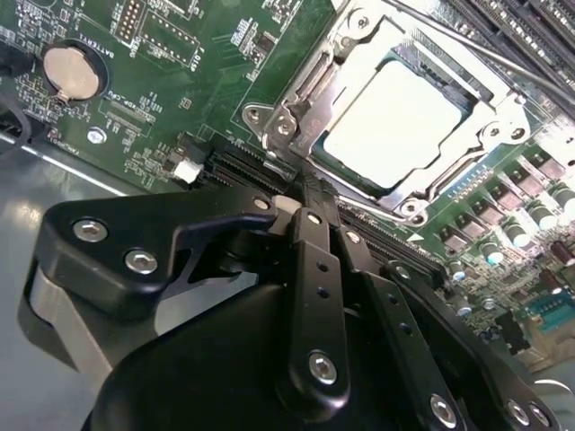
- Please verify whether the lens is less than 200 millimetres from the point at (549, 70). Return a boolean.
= true
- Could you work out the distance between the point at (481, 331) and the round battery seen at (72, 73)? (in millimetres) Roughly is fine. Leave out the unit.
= 264
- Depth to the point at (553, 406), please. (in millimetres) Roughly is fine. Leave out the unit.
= 179
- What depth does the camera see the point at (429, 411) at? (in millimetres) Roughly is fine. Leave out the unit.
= 63
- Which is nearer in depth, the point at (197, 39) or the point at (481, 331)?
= point at (197, 39)
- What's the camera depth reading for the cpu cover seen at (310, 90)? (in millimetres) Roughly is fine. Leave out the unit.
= 133
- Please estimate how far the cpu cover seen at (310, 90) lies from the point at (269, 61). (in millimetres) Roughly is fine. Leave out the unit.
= 19
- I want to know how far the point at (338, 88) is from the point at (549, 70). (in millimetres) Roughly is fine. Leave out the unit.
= 78
